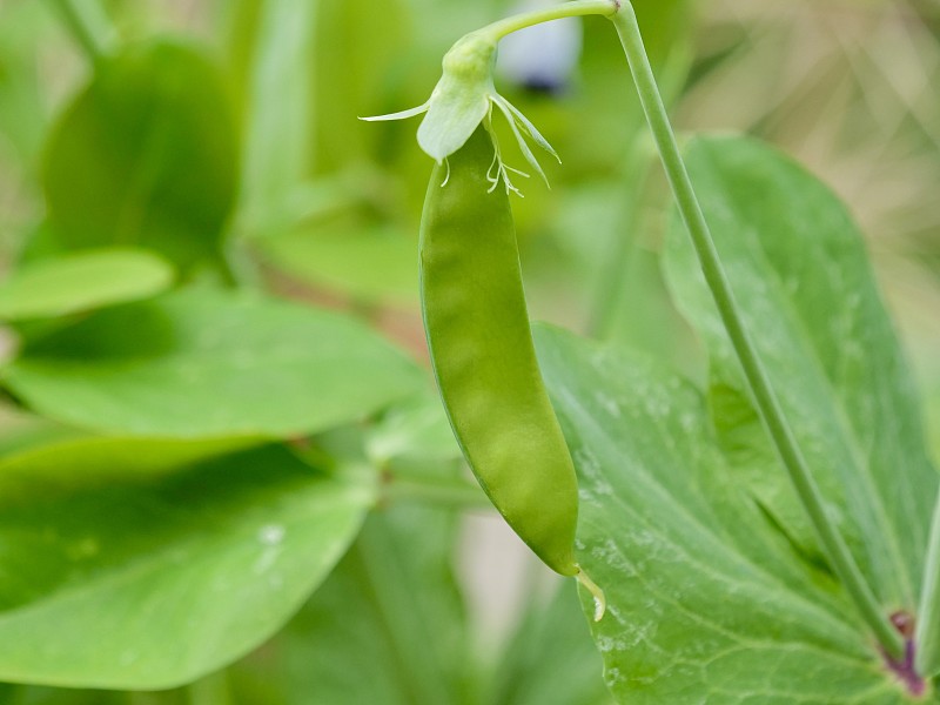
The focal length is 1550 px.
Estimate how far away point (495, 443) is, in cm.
22.6
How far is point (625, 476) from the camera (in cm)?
26.6
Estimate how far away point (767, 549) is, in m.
0.283
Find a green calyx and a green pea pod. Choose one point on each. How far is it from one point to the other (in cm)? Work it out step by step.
Green calyx: at (471, 108), depth ≈ 20.9 cm
Green pea pod: at (491, 355), depth ≈ 22.5 cm
Offset in the image plane ≈ 3.4 cm
Depth offset = 22.5 - 20.9 = 1.6 cm
Distance = sqrt(offset in the image plane^2 + depth offset^2) = sqrt(3.4^2 + 1.6^2) = 3.8 cm
